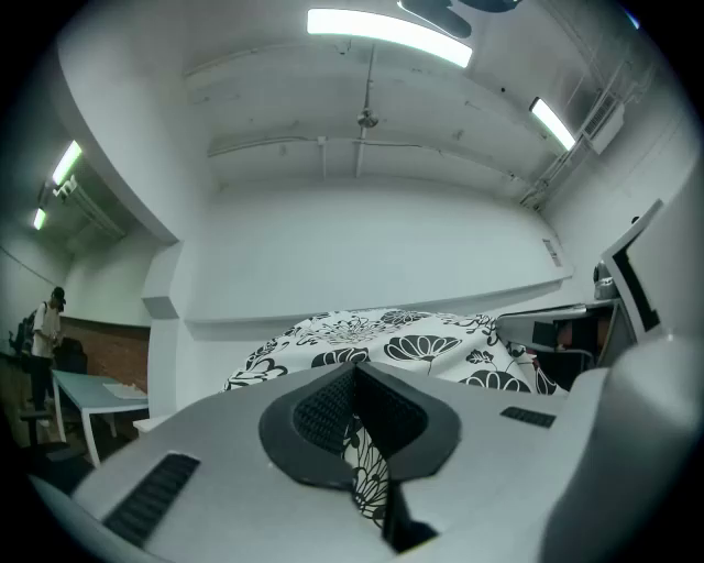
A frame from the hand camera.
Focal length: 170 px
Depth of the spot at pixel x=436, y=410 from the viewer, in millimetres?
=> ~50 millimetres.
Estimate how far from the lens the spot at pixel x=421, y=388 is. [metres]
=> ~0.068 metres.
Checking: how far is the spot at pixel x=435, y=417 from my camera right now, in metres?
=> ~0.046 metres.
